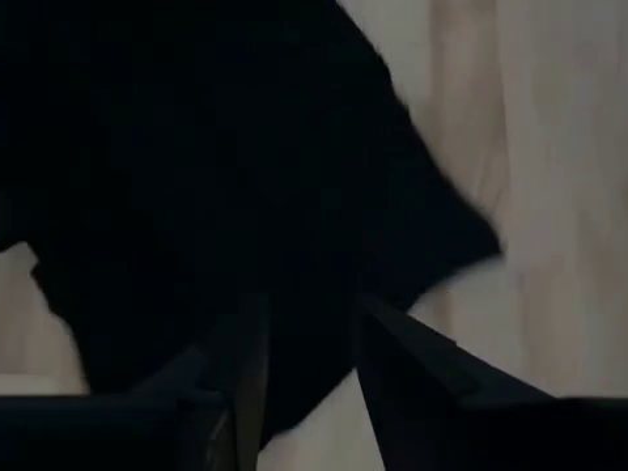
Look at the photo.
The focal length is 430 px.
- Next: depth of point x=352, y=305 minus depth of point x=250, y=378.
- 18.2 cm
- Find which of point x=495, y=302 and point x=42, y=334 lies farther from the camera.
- point x=495, y=302
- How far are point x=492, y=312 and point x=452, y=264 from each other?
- 3.8 cm
